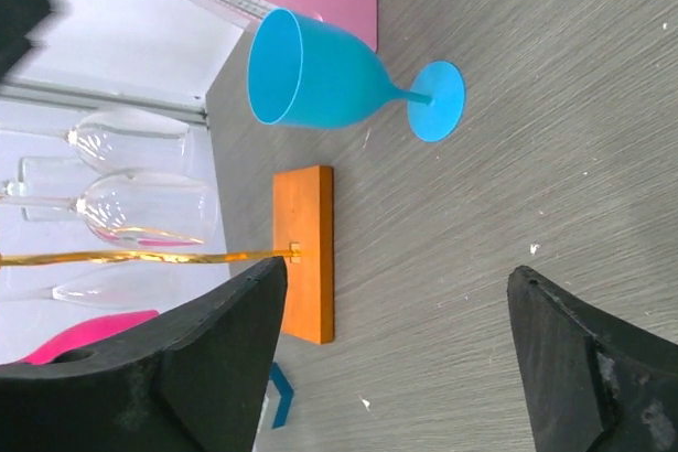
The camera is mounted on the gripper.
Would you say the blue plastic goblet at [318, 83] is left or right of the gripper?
left
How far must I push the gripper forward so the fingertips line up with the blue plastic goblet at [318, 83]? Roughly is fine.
approximately 19 centimeters
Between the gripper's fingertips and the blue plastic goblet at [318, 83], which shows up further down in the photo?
the gripper's fingertips
